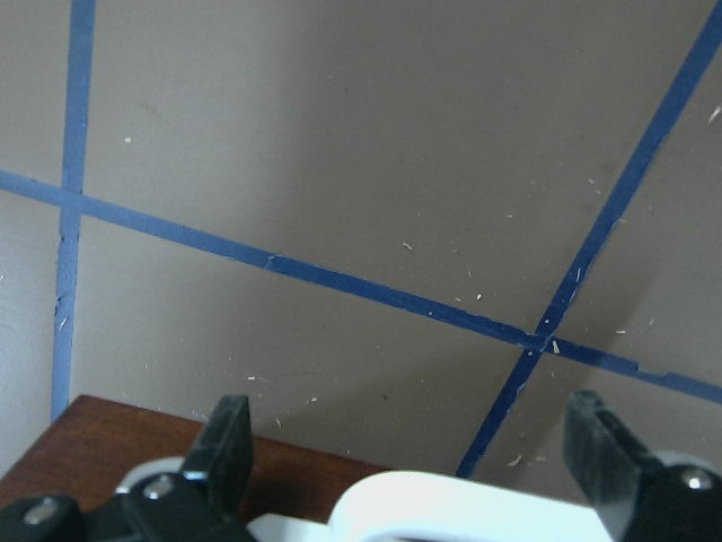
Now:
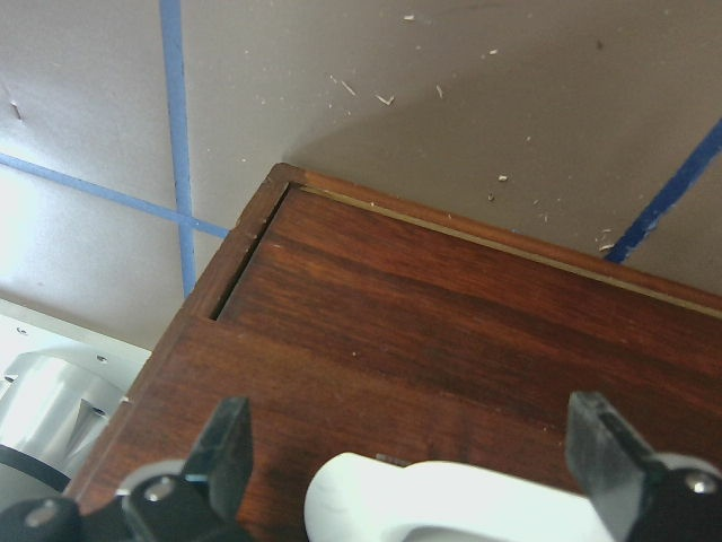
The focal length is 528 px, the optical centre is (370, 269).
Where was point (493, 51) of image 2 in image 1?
[314, 399]
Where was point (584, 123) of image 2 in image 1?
[385, 443]
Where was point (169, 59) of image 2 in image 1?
[56, 397]
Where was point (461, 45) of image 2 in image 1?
[291, 396]
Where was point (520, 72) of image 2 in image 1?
[335, 412]
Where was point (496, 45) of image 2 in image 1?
[316, 396]
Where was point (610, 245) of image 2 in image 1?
hidden
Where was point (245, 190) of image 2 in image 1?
hidden
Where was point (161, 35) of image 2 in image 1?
[52, 382]
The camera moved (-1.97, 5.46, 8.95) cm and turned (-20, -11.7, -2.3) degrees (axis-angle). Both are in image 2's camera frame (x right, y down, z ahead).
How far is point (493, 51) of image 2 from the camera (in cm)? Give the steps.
Match in image 1: (314, 399)
Lens distortion: small
With the camera's turn undone = (314, 399) rotated by (20, 11.7, 2.3) degrees = (422, 211)
Parallax in y = 211 - 51 = 160 px
Pixels from centre = 211 - 269 = -58 px
Depth = (focal length * move down - pixels from centre * move ahead) / parallax = (528 * 5.46 - (-58) * 8.95) / 160 = (2882.88 - (-519.1)) / 160 = 3401.98 / 160 = 21.3 cm
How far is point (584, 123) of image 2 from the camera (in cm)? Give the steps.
Match in image 1: (385, 443)
Lens distortion: small
With the camera's turn undone = (385, 443) rotated by (20, 11.7, 2.3) degrees = (489, 257)
Parallax in y = 257 - 123 = 134 px
Pixels from centre = 257 - 269 = -12 px
Depth = (focal length * move down - pixels from centre * move ahead) / parallax = (528 * 5.46 - (-12) * 8.95) / 134 = (2882.88 - (-107.4)) / 134 = 2990.28 / 134 = 22.3 cm
